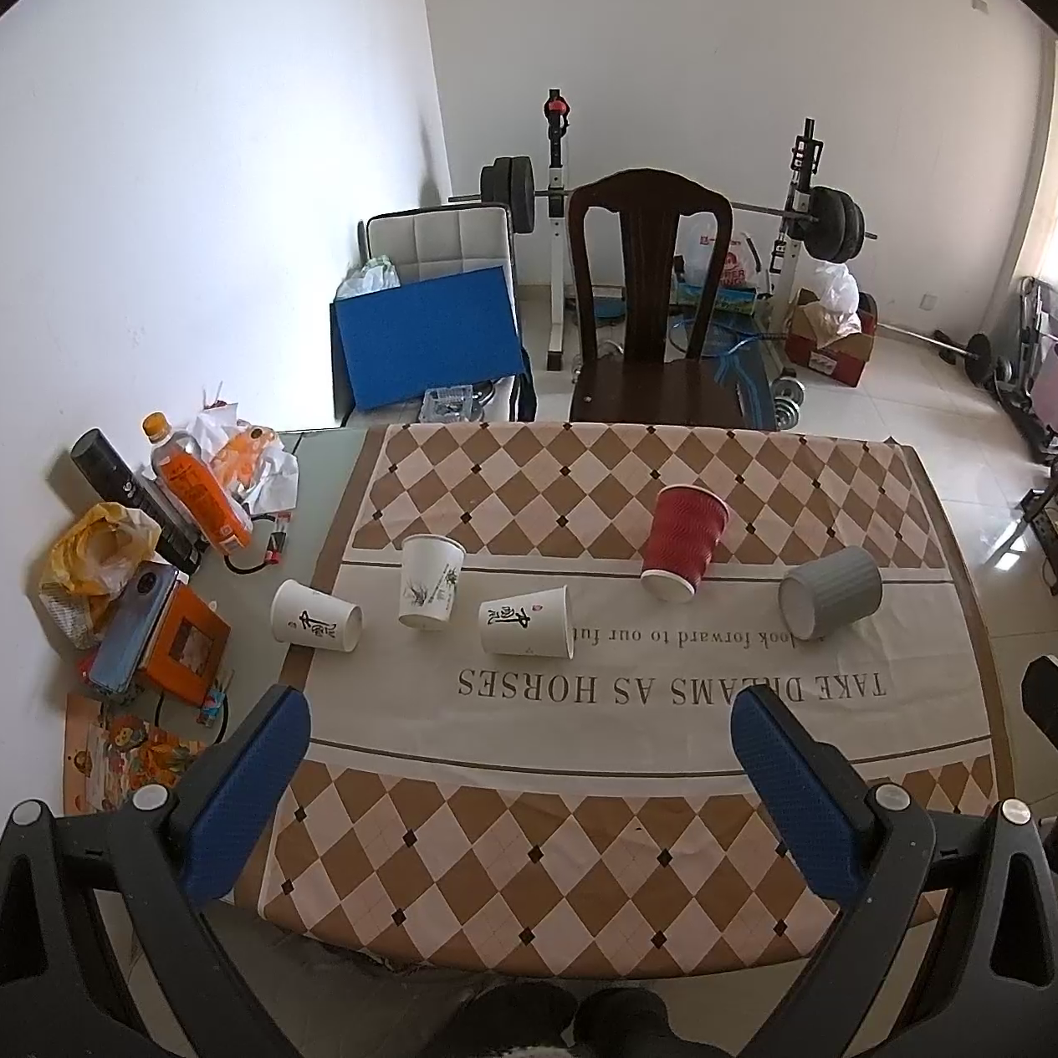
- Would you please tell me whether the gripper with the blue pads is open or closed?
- The gripper is open.
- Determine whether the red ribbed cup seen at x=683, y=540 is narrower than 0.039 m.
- no
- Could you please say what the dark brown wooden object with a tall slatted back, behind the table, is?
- A wooden chair.
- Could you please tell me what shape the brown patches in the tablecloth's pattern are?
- The brown patches are diamond-shaped.
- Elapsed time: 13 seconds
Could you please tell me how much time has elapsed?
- 13 seconds.
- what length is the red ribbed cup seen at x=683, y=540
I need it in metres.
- 0.135 m.
